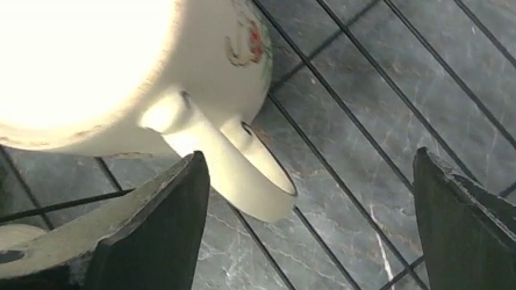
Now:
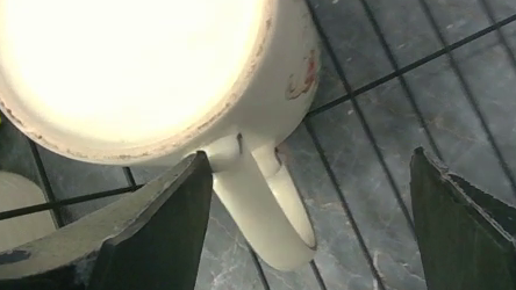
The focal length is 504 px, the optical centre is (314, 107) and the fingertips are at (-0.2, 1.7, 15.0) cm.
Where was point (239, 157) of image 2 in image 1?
[187, 112]
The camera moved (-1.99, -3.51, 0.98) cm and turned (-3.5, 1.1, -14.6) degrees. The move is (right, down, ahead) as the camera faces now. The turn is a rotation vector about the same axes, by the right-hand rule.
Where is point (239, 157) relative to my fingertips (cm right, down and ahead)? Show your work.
Match in image 1: (187, 112)
Lens distortion: small
Without the rotation = (187, 112) rotated by (3.5, -1.1, 14.6) degrees = (183, 48)
Shift in y = 48 - 157 = -109 px
Pixels from centre = 48 - 107 = -59 px
Depth = (focal length * move down - pixels from centre * move ahead) / shift = (504 * (-3.51) - (-59) * 0.98) / (-109) = (-1769.04 - (-57.82)) / (-109) = -1711.22 / (-109) = 15.7 cm
Right of the camera = (x - centre x) * depth / focal length = (239 - 314) * 15.7 / 504 = -2.3 cm
Down from the camera = (y - centre y) * depth / focal length = (157 - 107) * 15.7 / 504 = 1.6 cm
From the fingertips = (right, down, depth) - fingertips = (-2.3, 1.6, 15.7) - (-0.2, 1.7, 15.0) = (-2.1, -0.1, 0.7) cm
Would closing now pinch that exact spot? maybe
